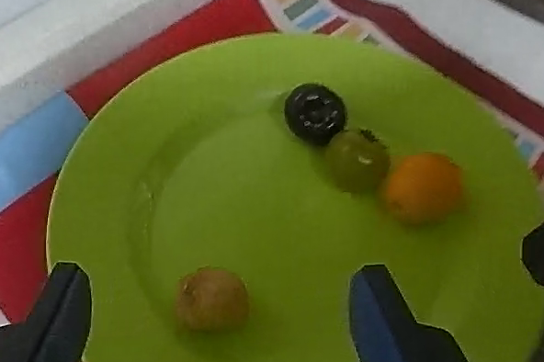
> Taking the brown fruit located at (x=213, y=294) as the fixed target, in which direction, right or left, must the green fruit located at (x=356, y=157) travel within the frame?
Left.
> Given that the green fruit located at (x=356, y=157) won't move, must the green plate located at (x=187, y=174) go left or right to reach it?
Right.
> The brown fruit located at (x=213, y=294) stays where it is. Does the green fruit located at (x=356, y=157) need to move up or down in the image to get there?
Down.
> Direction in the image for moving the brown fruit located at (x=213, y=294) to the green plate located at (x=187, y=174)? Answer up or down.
Up.
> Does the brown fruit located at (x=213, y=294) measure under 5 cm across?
Yes.
